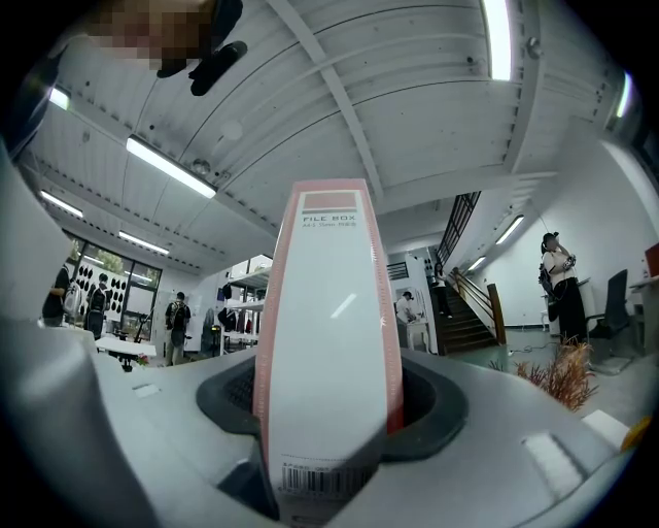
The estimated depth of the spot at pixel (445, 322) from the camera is 3.30 meters.
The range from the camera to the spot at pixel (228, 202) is 1.93 meters.
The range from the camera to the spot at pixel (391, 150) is 1.45 meters.
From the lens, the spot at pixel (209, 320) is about 2.52 meters away.
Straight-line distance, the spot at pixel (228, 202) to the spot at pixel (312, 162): 1.33 meters.
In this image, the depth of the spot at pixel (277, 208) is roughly 2.33 meters.
